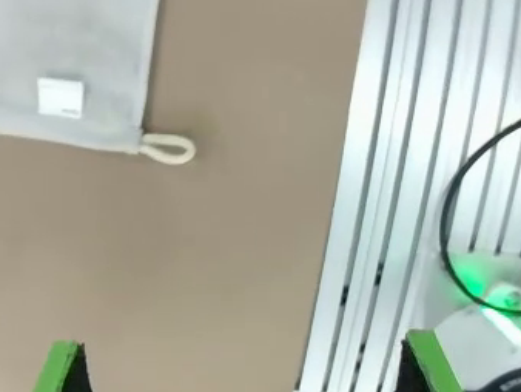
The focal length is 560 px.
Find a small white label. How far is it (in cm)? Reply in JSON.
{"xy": [62, 96], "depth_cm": 35.8}
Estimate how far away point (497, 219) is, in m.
0.516
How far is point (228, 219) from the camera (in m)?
0.378
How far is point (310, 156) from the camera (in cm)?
36.5
